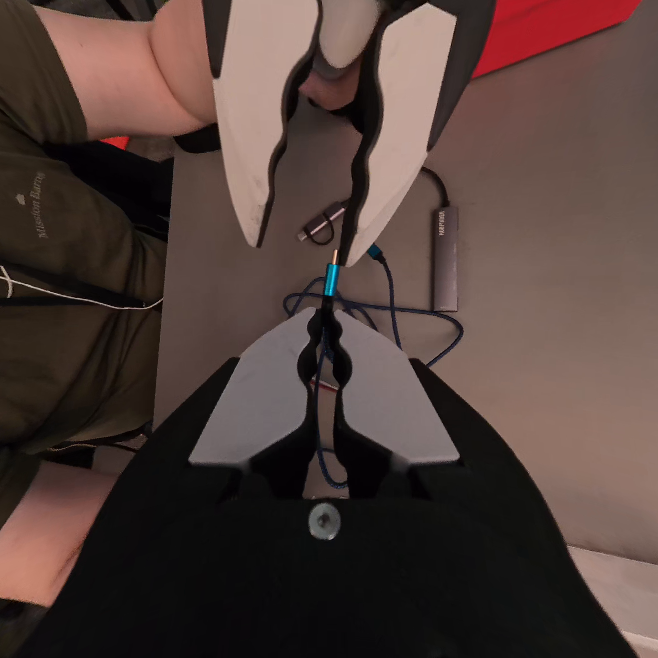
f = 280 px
(1) I'd like the distance from the camera to the dark plug at (320,224). In cm, please.
Solution: 30.8
(2) Compare the depth of the point at (90,548) and the point at (11,549); which is closer to the camera?
Solution: point at (90,548)
(3) please estimate depth for the grey hub at (445,256)
In cm, please.
Solution: 26.6
(4) From the camera's point of view, is the point at (433,212) or the grey table at (534,320) farther away?
Solution: point at (433,212)
